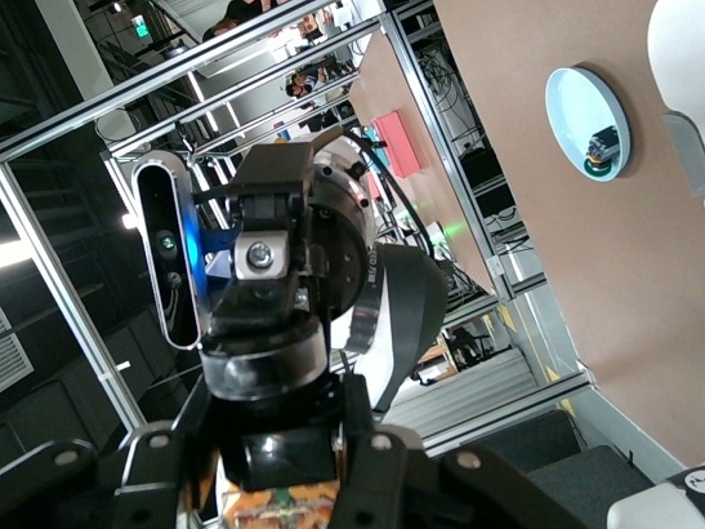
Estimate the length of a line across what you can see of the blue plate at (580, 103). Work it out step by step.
True span: about 18.0 cm
Edges: (562, 68), (615, 176)
Span in pixels = sqrt((615 - 562)^2 + (176 - 68)^2) = 120 px
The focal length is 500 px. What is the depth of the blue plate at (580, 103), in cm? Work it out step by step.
Depth = focal length * true span / span in pixels = 500 * 18.0 / 120 = 75.0 cm
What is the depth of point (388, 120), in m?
2.453
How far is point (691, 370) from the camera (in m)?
0.787
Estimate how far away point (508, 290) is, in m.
2.003
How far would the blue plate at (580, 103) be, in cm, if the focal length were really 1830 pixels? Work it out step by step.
Depth = focal length * true span / span in pixels = 1830 * 18.0 / 120 = 274.5 cm
